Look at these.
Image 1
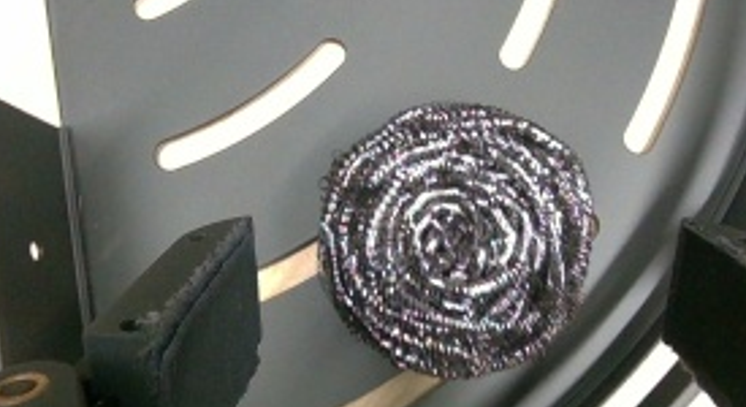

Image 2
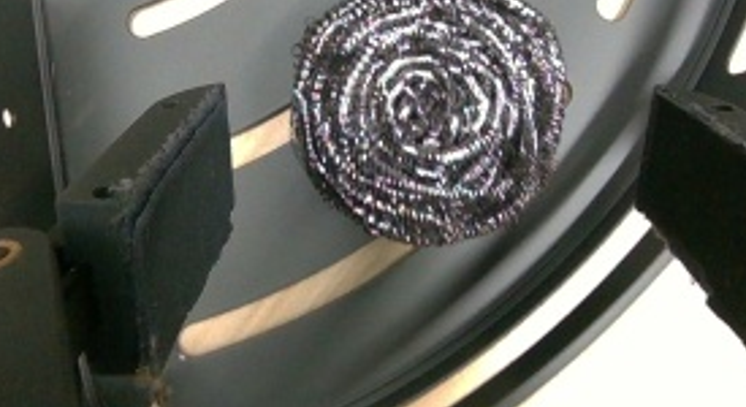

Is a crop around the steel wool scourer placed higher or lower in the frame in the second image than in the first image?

Higher.

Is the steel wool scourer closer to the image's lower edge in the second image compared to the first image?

No.

